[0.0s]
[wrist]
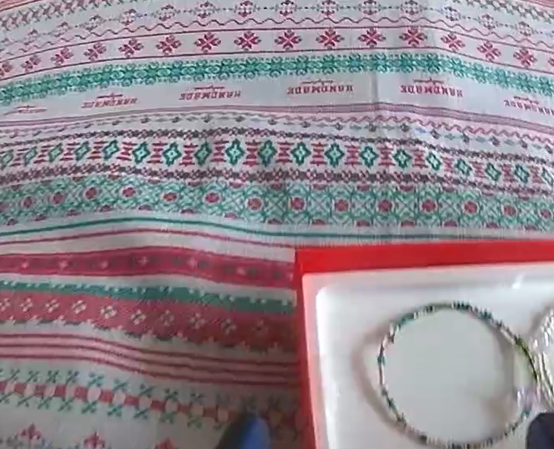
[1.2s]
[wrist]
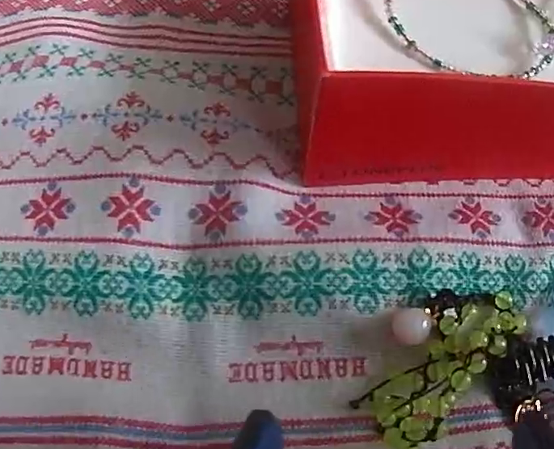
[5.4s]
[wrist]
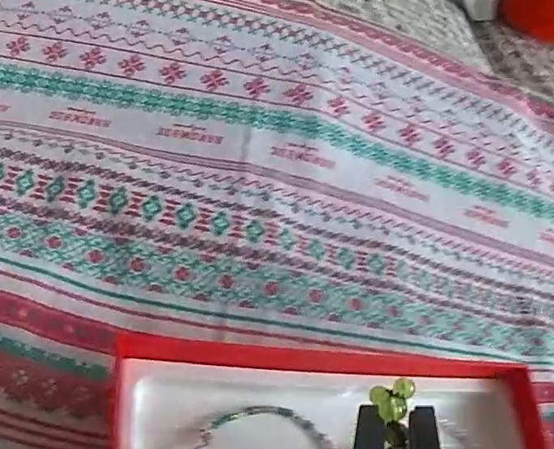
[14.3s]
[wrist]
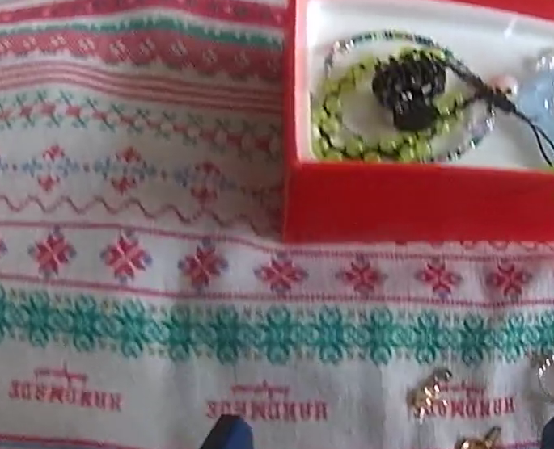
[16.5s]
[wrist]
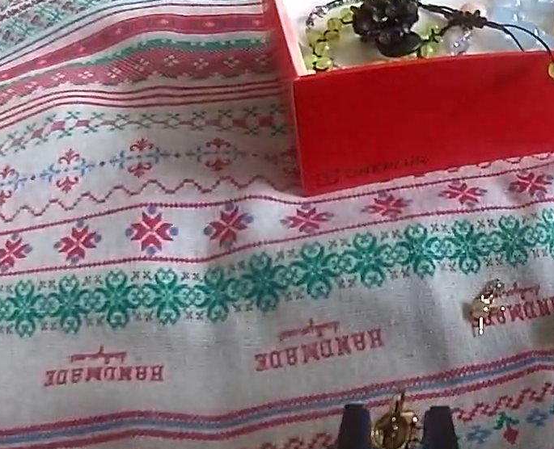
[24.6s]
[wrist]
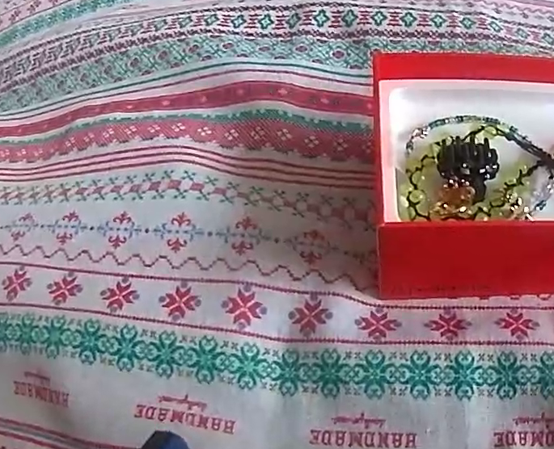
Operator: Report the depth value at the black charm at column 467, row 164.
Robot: Somewhere near 177 mm.
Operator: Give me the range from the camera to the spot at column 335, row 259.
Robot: Around 212 mm.
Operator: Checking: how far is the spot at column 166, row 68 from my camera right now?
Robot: I'd say 296 mm.
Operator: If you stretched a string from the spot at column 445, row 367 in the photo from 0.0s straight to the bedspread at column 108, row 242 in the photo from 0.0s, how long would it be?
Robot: Roughly 168 mm.
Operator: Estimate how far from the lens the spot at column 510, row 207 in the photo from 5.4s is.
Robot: 347 mm.
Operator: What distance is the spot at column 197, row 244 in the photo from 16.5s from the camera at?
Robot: Maybe 174 mm.
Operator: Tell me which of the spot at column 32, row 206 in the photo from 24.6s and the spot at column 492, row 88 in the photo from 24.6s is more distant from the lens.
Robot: The more distant is the spot at column 32, row 206 in the photo from 24.6s.
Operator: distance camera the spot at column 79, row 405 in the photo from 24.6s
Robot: It's roughly 188 mm from the lens.
